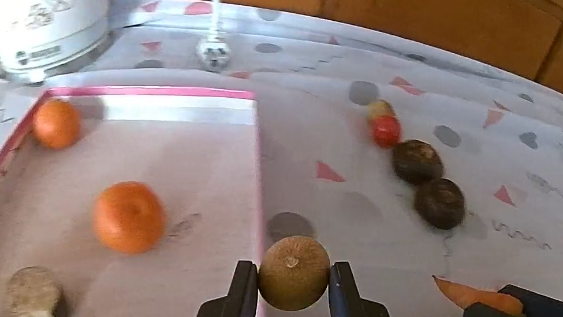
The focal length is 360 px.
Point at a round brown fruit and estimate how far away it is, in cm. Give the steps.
Pixel: (295, 266)
Edge pixels: (289, 311), (297, 236)
Apparent size = √((297 − 289)² + (311 − 236)²) = 75 px
Actual size ≈ 2.6 cm
Distance from the camera = focal length × actual size / apparent size = 360 × 2.6 / 75 = 12.5 cm
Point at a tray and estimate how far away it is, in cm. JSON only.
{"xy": [189, 143], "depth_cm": 25.9}
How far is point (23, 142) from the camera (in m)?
0.214
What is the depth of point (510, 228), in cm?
26.5
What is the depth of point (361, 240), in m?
0.227
